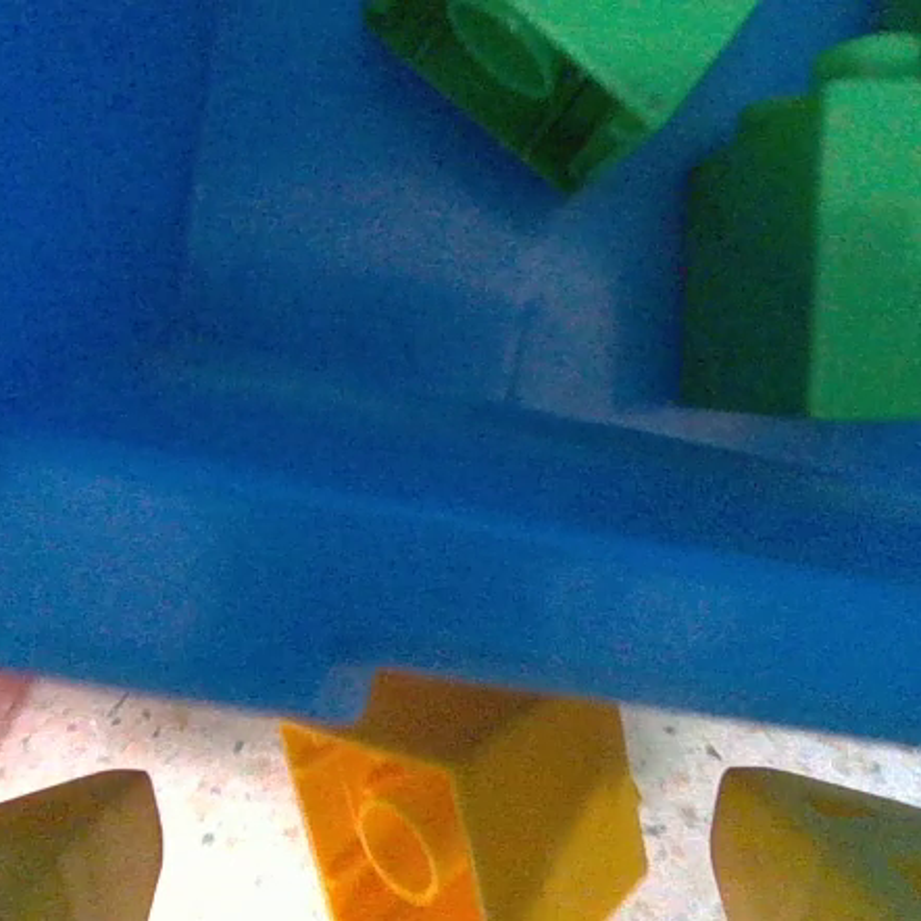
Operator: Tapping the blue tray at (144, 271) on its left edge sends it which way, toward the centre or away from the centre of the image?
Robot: Toward the centre.
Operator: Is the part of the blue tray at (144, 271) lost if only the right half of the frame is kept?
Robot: Yes.
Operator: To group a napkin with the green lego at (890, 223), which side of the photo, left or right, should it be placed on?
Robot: Right.
